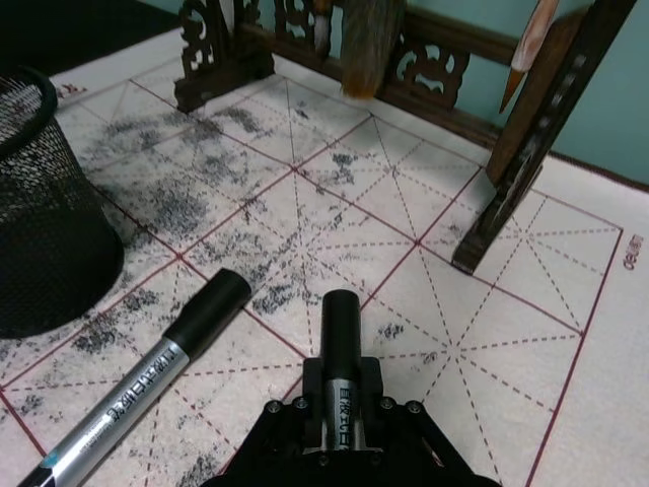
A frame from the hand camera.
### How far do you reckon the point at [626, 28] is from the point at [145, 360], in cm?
Approximately 34.2 centimetres.

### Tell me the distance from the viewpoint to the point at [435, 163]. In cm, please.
Maybe 30.0 centimetres.

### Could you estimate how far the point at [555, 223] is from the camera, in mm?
Around 263 millimetres.

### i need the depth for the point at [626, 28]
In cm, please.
25.6 centimetres or so.

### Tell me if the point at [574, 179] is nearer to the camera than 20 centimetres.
No.

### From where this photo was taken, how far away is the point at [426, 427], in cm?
Roughly 13.1 centimetres.

